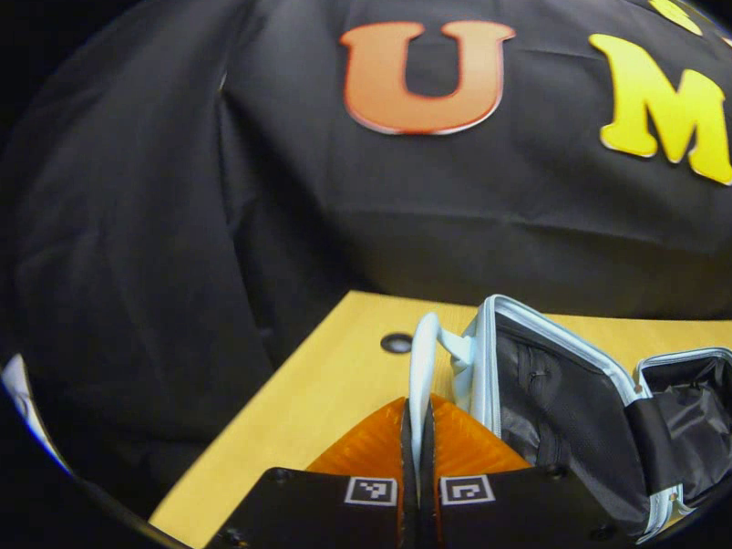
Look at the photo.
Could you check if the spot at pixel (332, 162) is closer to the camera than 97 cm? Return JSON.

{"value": true}

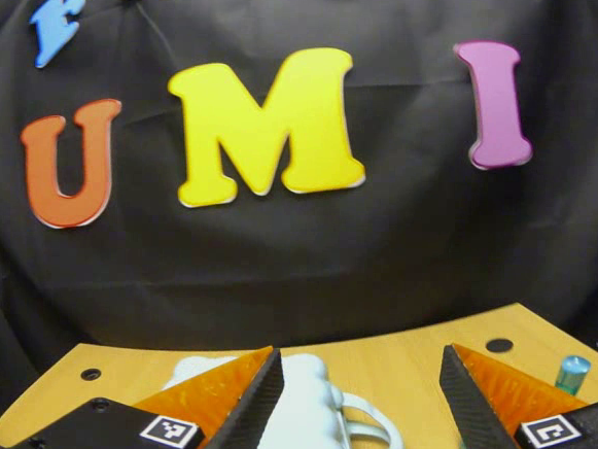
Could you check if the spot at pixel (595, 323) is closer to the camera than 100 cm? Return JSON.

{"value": true}

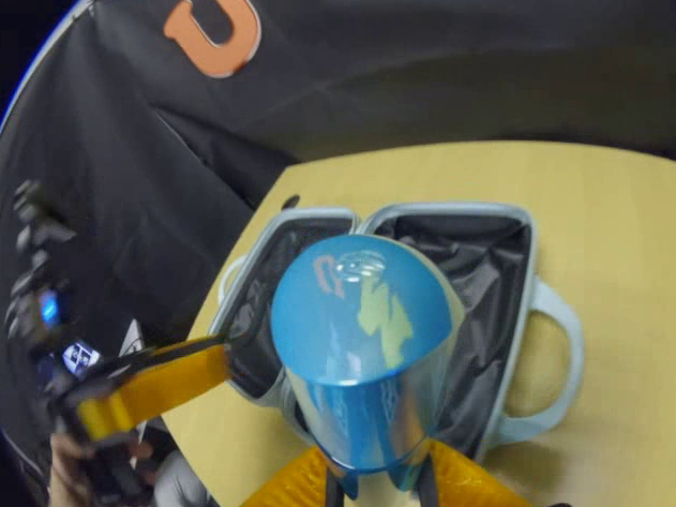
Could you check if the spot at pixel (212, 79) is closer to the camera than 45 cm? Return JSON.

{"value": false}

